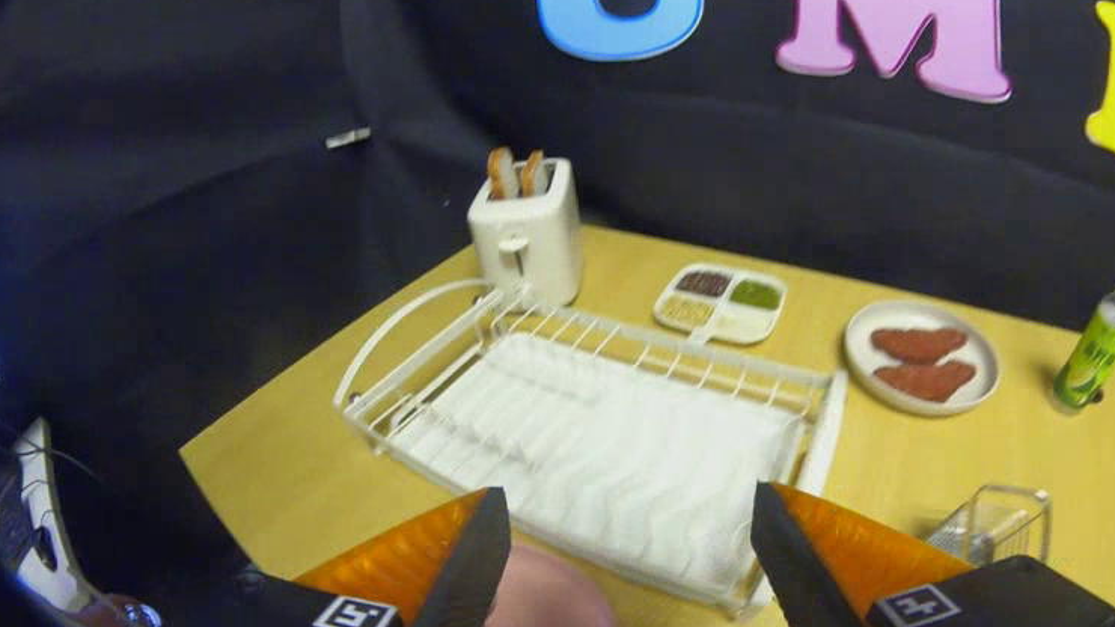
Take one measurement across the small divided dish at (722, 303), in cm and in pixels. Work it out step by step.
Physical size ≈ 15.5 cm
Opposite edges: (663, 293), (779, 316)
Size in the image = √((779 - 663)² + (316 - 293)²) = 118 px
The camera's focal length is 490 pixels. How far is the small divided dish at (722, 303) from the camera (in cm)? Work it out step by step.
Distance = focal length · physical size / size in the image = 490 · 15.5 / 118 = 64.4 cm
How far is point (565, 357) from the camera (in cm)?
55.2
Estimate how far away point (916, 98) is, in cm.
55.1
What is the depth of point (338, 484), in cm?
41.1
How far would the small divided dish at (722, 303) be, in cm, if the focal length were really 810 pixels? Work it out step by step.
Distance = focal length · physical size / size in the image = 810 · 15.5 / 118 = 106.4 cm
